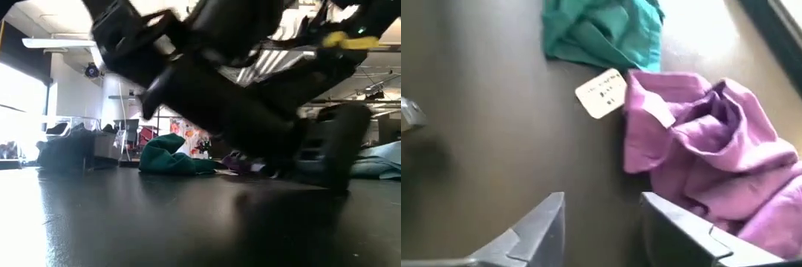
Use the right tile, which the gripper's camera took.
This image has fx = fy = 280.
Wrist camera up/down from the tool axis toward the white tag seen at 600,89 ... Up.
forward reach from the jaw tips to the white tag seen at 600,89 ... 18 centimeters.
